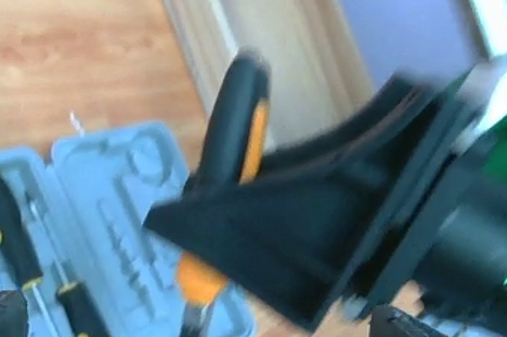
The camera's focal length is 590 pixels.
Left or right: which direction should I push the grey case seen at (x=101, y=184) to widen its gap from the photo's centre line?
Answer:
left
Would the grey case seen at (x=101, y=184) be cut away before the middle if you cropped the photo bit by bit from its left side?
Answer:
yes
